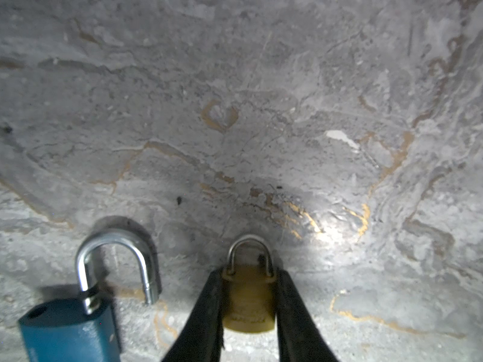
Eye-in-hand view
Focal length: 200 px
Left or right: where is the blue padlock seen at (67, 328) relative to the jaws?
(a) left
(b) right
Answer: (a)
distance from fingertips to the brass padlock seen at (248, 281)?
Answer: 1.0 cm.
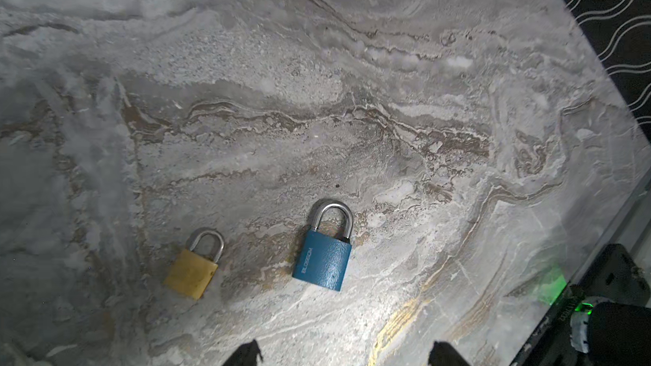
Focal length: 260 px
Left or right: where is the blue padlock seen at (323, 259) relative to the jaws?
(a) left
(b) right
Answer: (a)
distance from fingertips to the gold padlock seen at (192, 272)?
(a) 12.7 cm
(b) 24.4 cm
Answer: (a)
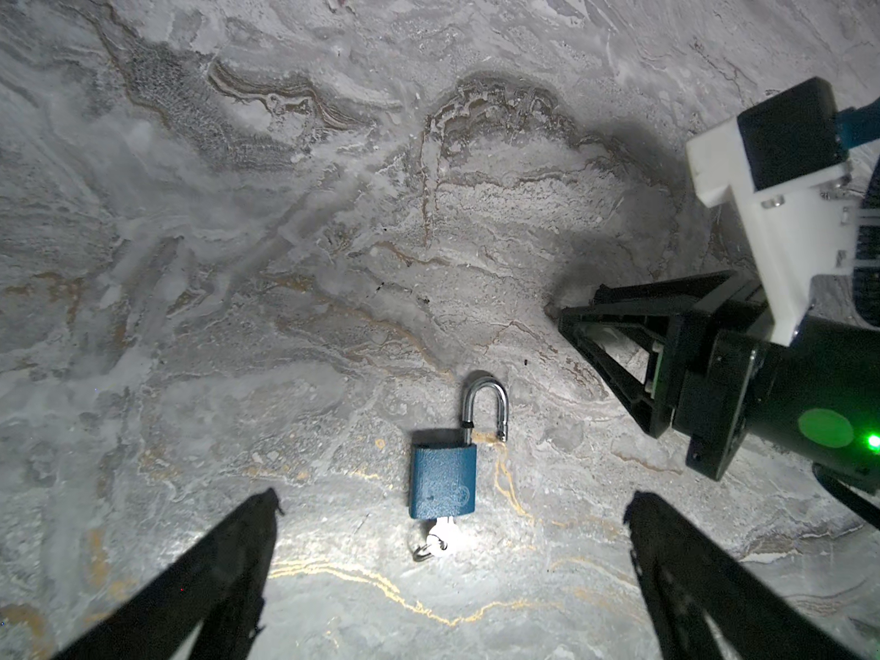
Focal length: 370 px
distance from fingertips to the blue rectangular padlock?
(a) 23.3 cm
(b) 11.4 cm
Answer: (b)
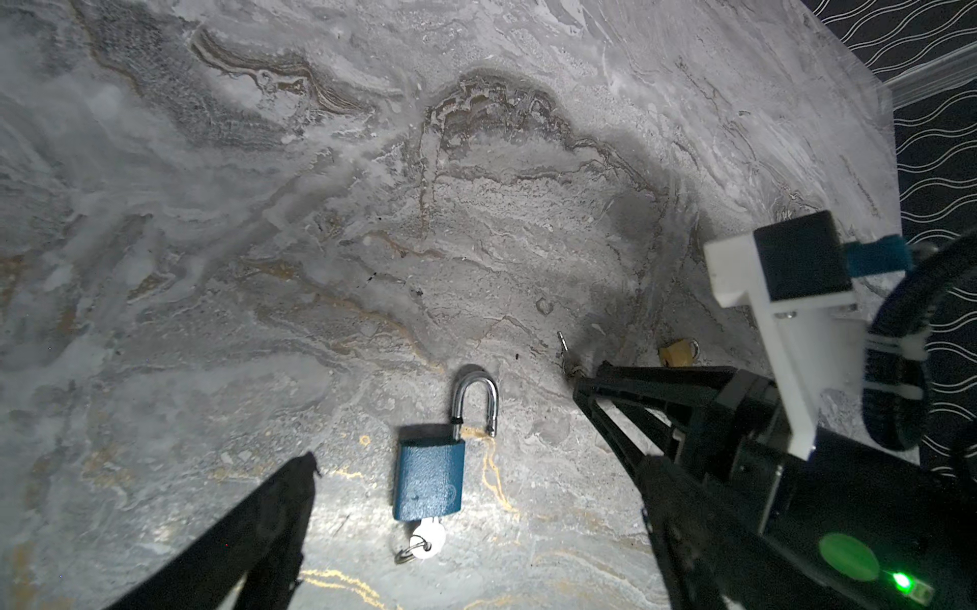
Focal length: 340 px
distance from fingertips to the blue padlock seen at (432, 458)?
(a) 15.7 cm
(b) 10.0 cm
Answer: (b)
